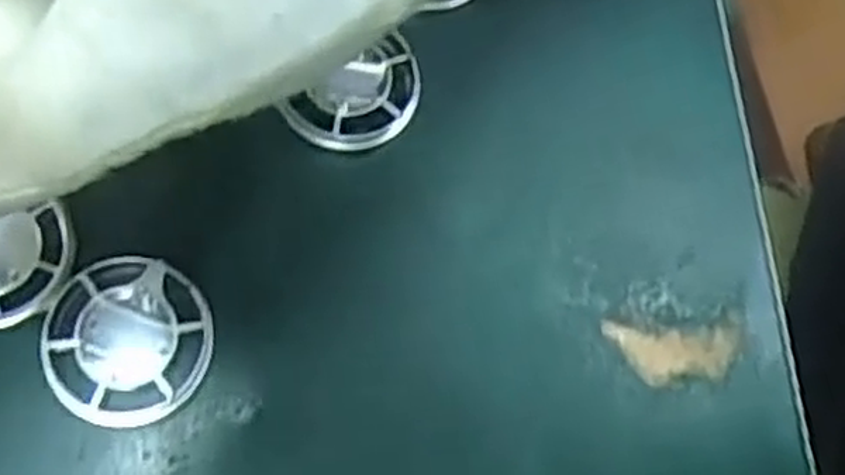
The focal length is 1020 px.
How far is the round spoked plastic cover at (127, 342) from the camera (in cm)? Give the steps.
Edge pixels: (39, 342), (214, 342)
Real span ≈ 4.2 cm
Span in the image = 214 − 39 = 175 px
Distance = focal length × real span ÷ span in the image = 1020 × 4.2 ÷ 175 = 24.5 cm
